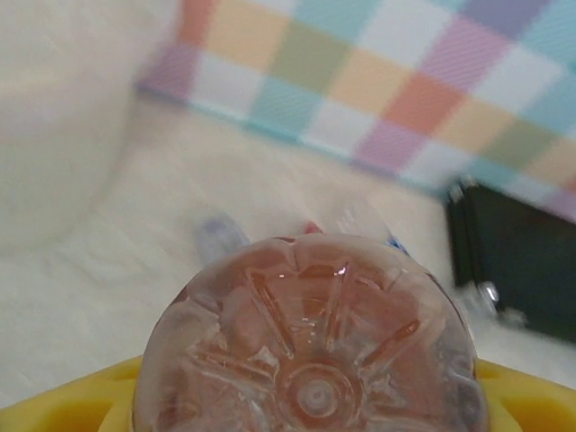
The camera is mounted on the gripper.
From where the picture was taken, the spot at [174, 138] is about 22.9 inches away.
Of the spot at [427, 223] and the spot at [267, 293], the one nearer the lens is the spot at [267, 293].
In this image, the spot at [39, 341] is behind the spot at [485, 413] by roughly 13.1 inches.
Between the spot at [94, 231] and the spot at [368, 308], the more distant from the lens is the spot at [94, 231].
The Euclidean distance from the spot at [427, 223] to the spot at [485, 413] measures 25.3 inches.
